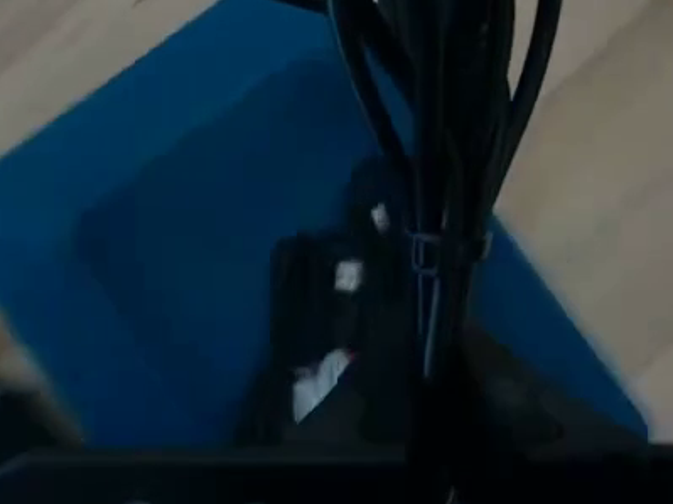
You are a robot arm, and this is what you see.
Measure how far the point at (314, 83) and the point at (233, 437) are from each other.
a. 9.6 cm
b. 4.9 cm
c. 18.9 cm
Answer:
c. 18.9 cm
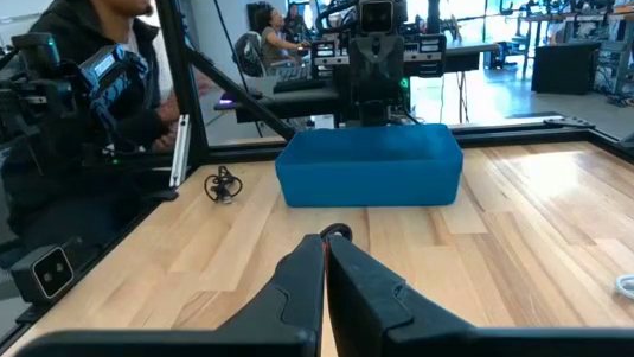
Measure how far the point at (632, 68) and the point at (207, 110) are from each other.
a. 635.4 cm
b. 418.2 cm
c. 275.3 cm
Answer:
b. 418.2 cm
